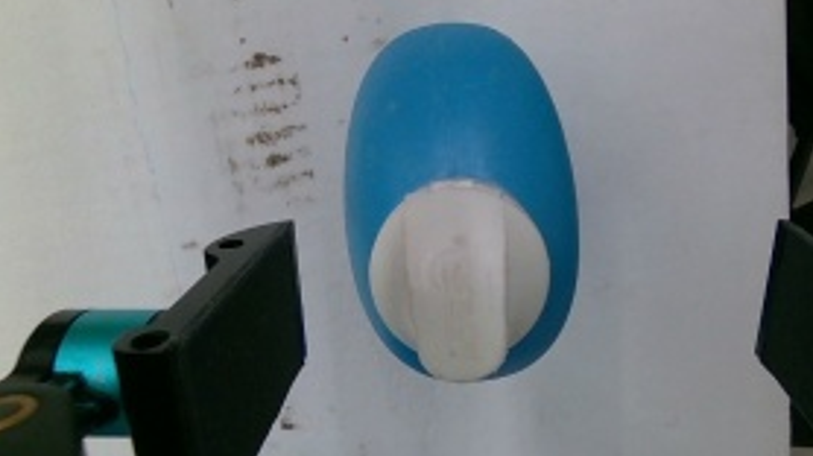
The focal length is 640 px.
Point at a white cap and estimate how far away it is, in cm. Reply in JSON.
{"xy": [457, 258], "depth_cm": 10.8}
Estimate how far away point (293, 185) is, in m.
0.30
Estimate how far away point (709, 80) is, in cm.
29.4
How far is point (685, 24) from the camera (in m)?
0.29
